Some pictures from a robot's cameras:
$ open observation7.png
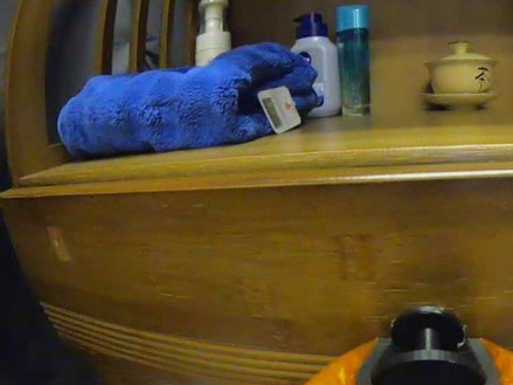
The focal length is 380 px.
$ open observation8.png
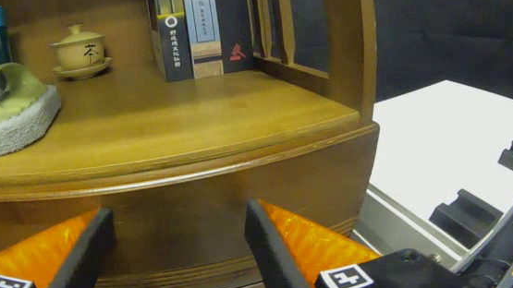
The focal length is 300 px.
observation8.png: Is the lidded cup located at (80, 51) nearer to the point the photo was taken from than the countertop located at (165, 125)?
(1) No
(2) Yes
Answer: 1
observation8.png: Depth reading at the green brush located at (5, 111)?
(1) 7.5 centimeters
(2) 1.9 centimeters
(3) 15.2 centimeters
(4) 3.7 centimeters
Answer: 3
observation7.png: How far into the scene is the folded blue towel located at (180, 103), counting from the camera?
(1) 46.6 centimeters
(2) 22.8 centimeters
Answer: 2
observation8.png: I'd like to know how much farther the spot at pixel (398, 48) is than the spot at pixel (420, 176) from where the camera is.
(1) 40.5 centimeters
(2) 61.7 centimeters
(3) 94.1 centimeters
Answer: 2
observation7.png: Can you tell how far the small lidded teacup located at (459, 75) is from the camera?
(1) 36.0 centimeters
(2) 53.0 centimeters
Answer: 1
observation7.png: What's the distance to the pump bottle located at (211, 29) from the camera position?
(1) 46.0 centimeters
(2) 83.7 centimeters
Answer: 1
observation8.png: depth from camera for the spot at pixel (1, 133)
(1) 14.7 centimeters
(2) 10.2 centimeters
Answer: 1
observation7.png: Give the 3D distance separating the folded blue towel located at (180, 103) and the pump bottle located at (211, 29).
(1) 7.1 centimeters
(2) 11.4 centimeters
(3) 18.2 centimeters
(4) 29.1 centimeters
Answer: 4
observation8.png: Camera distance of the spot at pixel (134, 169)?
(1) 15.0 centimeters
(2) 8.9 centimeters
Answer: 1
